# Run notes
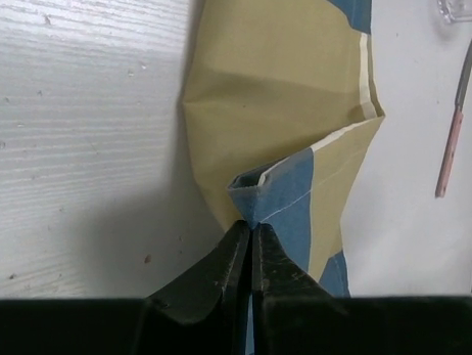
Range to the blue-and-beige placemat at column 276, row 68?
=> Maybe 26.8cm.
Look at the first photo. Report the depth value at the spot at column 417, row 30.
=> That's 40.9cm.
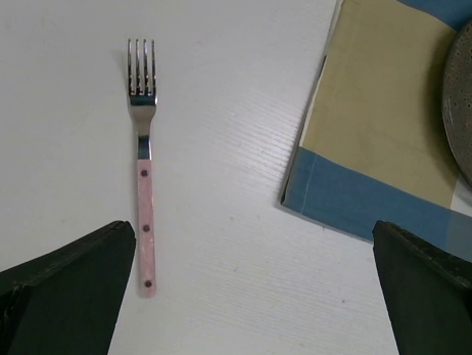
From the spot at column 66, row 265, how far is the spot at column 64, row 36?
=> I get 30.1cm.
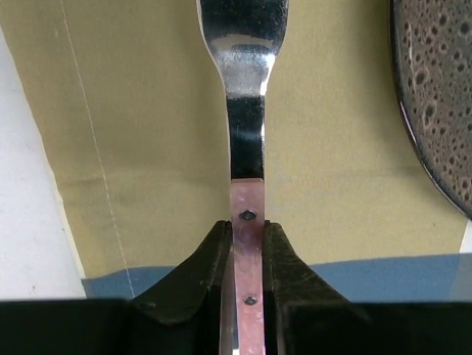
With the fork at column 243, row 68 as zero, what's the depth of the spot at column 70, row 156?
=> Something like 4.4cm.
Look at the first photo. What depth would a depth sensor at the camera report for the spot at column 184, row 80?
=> Looks like 24.0cm.
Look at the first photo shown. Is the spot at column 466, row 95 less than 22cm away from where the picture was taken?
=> No.
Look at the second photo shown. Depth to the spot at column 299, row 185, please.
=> 37.2cm or so.
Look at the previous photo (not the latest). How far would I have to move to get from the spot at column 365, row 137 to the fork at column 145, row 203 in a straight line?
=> Straight line: 21.9cm.
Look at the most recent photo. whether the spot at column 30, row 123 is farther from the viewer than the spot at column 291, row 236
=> No.
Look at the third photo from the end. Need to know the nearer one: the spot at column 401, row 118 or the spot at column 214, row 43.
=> The spot at column 214, row 43, by the look of it.
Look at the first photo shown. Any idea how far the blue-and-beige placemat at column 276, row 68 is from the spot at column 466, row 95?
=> Roughly 37.8cm.
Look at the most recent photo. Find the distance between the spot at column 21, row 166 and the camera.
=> Depth: 16.4cm.
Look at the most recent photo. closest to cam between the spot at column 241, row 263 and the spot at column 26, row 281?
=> The spot at column 241, row 263 is in front.
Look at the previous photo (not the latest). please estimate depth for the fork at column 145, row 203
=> Somewhere near 34.2cm.
